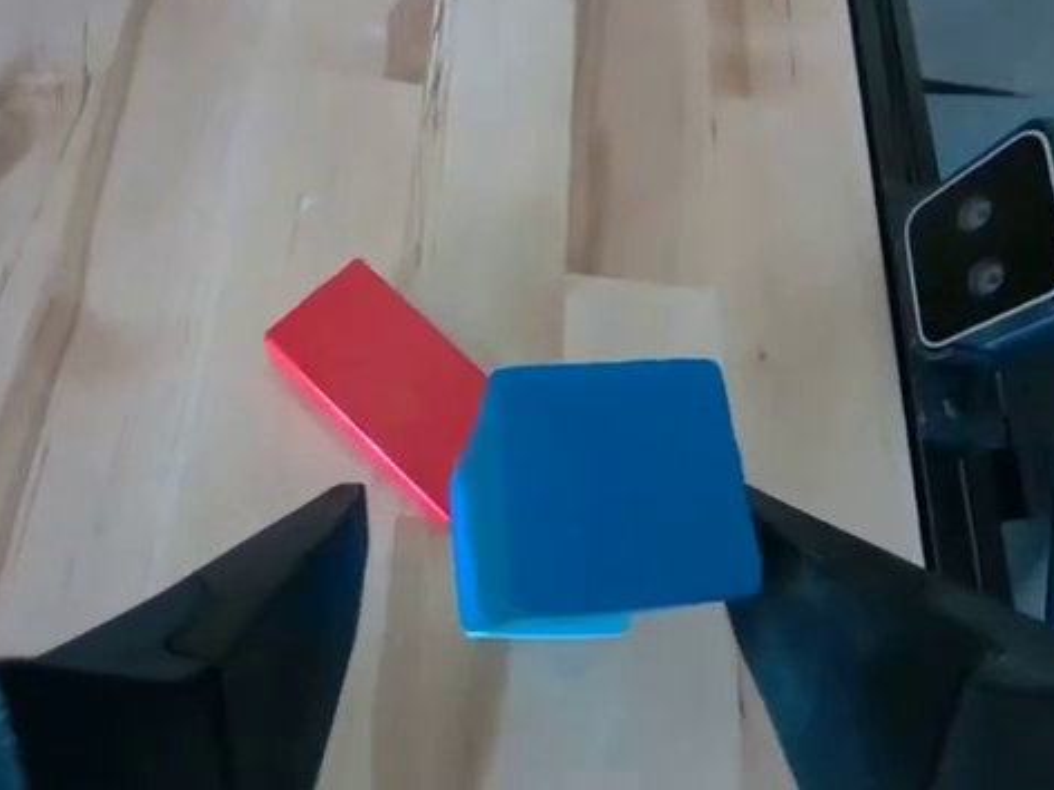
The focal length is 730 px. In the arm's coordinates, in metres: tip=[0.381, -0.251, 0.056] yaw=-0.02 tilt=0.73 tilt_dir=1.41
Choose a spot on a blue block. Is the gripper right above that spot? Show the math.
Blue block: pixel (604, 530)
Where the gripper would land: (549, 520)
Gap right in the picture ~ 0.000 m
Gap up in the picture ~ -0.006 m
Picture right, in the arm's axes = (cos(yaw), sin(yaw)) = (cos(-0.02), sin(-0.02)) = (1.000, -0.020)
Picture up, in the arm's axes = (-sin(yaw), cos(yaw)) = (0.020, 1.000)
Move = gap right * picture right + gap up * picture up = 0.000 * (1.000, -0.020) + (-0.006) * (0.020, 1.000) = (0.000, -0.006) m
Goal = tip + move = (0.381, -0.251) + (0.000, -0.006) = (0.381, -0.257) m
Length of the move = sqrt(0.000**2 + (-0.006)**2) = 0.006 m
Lined up (within 0.02 m)? 0.006 < 0.02, so yes
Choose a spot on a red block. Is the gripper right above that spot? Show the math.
Red block: pixel (356, 344)
Where the gripper would land: (549, 520)
Gap right in the picture ~ -0.034 m
Gap up in the picture ~ 0.050 m
Picture right, in the arm's axes = (cos(yaw), sin(yaw)) = (cos(-0.02), sin(-0.02)) = (1.000, -0.020)
Picture up, in the arm's axes = (-sin(yaw), cos(yaw)) = (0.020, 1.000)
Move = gap right * picture right + gap up * picture up = -0.034 * (1.000, -0.020) + 0.050 * (0.020, 1.000) = (-0.033, 0.051) m
Goal = tip + move = (0.381, -0.251) + (-0.033, 0.051) = (0.348, -0.200) m
Length of the move = sqrt((-0.033)**2 + 0.051**2) = 0.061 m
Lined up (within 0.02 m)? 0.061 >= 0.02, so no
